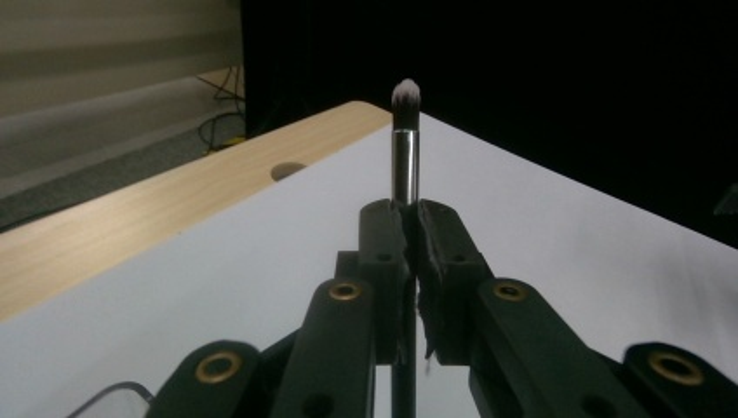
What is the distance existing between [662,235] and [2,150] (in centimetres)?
185.7

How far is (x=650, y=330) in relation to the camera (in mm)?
315

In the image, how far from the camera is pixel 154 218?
32.9 centimetres

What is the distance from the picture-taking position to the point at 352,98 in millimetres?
1466

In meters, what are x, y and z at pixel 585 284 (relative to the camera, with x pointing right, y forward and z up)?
(0.199, 0.345, -0.069)

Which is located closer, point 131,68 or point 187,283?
point 187,283

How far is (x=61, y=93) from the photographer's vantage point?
121.9cm

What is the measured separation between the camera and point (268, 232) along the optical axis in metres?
0.312

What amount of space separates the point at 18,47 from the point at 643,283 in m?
1.549

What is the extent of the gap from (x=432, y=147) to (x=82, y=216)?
1.255ft

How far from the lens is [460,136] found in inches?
21.30

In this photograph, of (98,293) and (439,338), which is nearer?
(439,338)

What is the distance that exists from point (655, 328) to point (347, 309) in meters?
0.364

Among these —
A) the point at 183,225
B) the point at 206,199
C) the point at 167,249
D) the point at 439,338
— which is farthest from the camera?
the point at 206,199

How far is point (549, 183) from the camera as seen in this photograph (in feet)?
1.589

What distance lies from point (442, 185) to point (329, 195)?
13.6cm

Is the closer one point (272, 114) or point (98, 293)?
point (98, 293)

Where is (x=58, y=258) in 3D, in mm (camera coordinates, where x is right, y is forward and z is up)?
(-230, 277, -37)

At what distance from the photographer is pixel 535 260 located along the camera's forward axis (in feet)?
1.174

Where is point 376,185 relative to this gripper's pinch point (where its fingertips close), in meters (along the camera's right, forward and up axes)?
(-0.002, 0.289, 0.033)

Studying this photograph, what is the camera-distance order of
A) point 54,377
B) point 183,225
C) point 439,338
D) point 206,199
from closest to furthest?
point 439,338
point 54,377
point 183,225
point 206,199

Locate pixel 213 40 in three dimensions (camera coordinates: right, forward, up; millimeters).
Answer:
(-686, 1649, 739)

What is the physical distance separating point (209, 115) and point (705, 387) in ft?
6.910

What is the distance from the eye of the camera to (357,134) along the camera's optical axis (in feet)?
1.743

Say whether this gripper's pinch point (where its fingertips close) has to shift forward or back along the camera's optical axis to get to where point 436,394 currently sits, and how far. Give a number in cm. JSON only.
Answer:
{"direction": "forward", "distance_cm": 11.9}

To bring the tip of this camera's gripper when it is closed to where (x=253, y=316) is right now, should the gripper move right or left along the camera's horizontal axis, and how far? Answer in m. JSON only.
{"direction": "left", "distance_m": 0.086}

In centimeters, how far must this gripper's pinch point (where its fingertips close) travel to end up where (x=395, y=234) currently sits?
2.9
